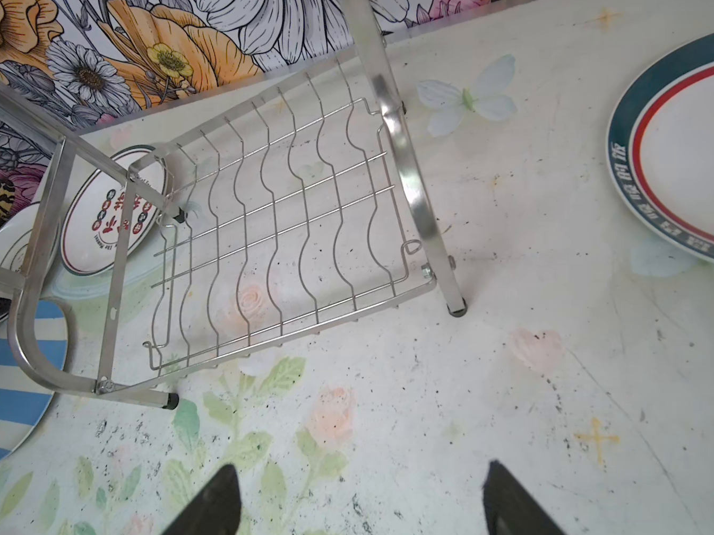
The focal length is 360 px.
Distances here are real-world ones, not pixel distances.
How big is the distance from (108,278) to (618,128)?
0.604 meters

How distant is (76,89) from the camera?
622mm

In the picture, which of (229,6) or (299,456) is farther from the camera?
(229,6)

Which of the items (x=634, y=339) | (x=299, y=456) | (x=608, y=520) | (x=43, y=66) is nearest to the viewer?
(x=608, y=520)

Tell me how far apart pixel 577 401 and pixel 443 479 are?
0.110 m

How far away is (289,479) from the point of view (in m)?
0.305

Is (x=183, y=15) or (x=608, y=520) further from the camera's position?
(x=183, y=15)

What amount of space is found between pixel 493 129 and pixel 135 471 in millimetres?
486

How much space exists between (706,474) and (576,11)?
397 millimetres

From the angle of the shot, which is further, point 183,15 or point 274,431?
point 183,15

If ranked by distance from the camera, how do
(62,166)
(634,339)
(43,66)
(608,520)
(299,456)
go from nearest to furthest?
(608,520), (634,339), (299,456), (62,166), (43,66)

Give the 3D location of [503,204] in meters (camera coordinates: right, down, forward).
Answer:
(0.133, -0.052, 0.324)

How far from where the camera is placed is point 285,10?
1.560ft

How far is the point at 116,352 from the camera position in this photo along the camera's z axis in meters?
0.436

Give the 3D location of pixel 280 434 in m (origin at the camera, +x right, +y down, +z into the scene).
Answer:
(-0.069, 0.142, 0.321)

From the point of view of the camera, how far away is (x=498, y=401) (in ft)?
0.882

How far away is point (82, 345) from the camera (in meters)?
0.464

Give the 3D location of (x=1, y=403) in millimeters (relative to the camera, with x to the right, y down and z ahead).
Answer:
(-463, 165, 465)

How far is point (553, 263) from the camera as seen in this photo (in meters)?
0.290

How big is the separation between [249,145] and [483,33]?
1.022 feet

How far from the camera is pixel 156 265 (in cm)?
46.6

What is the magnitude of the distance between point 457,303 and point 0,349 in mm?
633

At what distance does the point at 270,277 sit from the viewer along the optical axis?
0.389 m
